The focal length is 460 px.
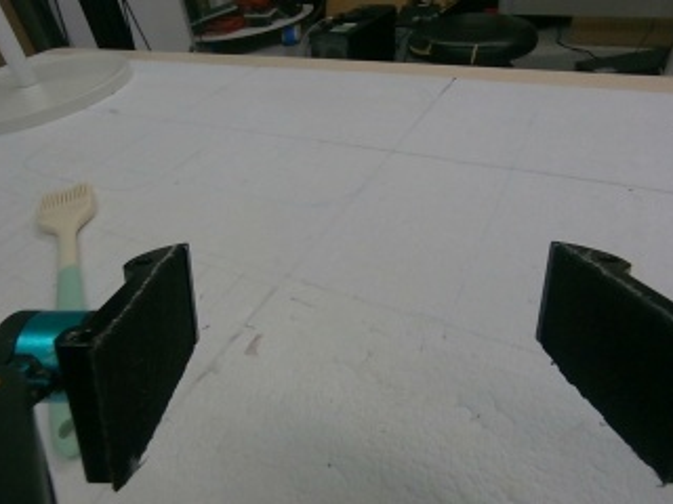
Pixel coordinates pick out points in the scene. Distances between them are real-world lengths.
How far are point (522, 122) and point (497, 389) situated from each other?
205 millimetres

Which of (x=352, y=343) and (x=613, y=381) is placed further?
(x=352, y=343)

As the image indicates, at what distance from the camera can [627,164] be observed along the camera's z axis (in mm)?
249

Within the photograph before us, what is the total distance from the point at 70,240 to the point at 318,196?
14.0 cm

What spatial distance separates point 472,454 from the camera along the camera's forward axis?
13.9 cm

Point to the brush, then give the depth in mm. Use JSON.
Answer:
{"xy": [68, 238], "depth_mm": 250}

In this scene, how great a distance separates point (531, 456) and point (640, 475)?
0.092ft

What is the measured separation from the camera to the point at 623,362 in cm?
7.9

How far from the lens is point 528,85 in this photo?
0.345m

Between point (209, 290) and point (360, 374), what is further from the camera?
point (209, 290)

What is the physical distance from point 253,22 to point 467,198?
8.752 feet

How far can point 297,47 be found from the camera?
8.208 feet

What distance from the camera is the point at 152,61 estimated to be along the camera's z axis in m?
0.528

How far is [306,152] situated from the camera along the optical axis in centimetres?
30.2

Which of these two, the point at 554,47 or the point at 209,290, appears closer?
the point at 209,290

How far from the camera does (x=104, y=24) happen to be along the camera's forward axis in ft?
4.115

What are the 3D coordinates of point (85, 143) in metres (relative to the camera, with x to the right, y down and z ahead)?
(-0.203, -0.087, 0.359)

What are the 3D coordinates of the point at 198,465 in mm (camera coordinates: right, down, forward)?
(-44, 68, 144)
